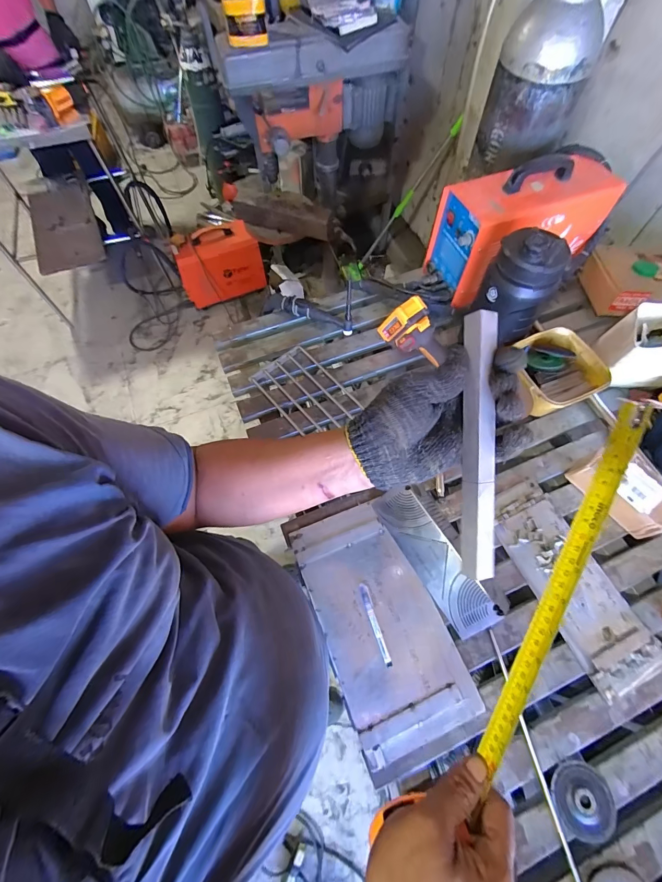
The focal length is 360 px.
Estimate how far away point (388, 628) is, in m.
0.62
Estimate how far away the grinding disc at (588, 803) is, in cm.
52.7
